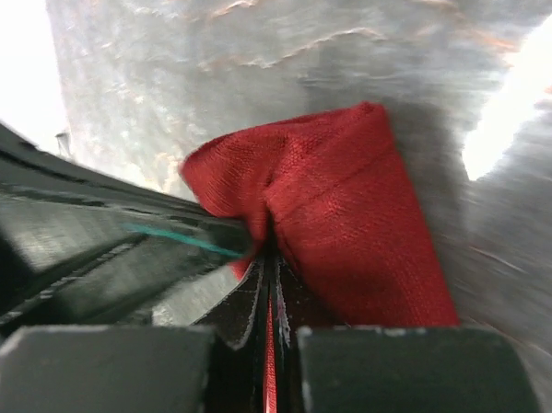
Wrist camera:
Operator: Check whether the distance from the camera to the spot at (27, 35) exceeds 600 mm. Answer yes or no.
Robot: No
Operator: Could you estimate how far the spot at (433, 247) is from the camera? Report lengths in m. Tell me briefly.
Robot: The distance from the camera to the spot at (433, 247) is 0.098 m.
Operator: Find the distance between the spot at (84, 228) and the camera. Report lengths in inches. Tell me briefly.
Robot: The spot at (84, 228) is at a depth of 4.5 in.
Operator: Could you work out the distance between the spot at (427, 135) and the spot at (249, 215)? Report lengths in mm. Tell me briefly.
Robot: The Euclidean distance from the spot at (427, 135) to the spot at (249, 215) measures 61 mm.
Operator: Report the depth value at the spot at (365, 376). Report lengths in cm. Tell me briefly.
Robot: The spot at (365, 376) sits 3.2 cm from the camera.
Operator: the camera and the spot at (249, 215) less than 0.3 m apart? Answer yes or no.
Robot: Yes
